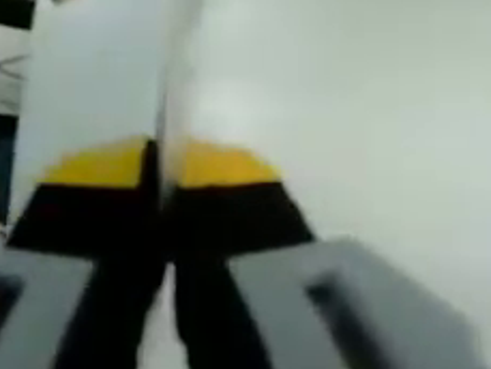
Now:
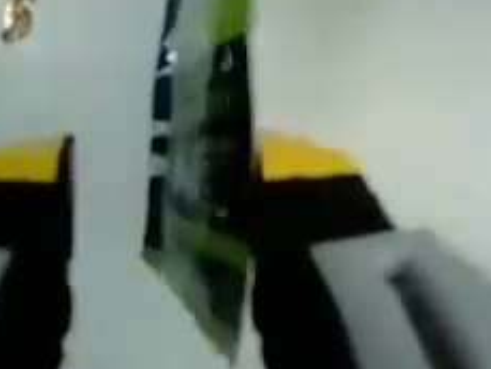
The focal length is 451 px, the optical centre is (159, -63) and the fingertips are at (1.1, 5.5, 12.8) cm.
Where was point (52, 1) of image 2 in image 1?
out of view
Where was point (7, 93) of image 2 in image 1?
[62, 56]
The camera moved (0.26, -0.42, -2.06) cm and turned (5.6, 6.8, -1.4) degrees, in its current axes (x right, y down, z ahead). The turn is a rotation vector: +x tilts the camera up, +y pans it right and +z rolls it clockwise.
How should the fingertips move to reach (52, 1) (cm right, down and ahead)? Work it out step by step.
Match in image 1: out of view, so can't triangulate
Depth ≈ 33.3 cm
Right of the camera ≈ -8.2 cm
Down from the camera ≈ 4.8 cm
From the fingertips = (right, down, depth) - fingertips = (-8.2, 4.8, 33.3) - (1.1, 5.5, 12.8) = (-9.3, -0.7, 20.5) cm
Is that point where the fingertips would close? no
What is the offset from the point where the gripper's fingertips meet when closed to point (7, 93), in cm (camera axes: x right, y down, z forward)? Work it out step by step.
Match in image 1: (62, 56)
Lens distortion: too large to triangulate
Depth ≈ 34.6 cm
Right of the camera ≈ -12.8 cm
Down from the camera ≈ 13.0 cm
From the fingertips = (right, down, depth) - fingertips = (-12.8, 13.0, 34.6) - (1.1, 5.5, 12.8) = (-13.9, 7.5, 21.8) cm
Is that point where the fingertips would close? no
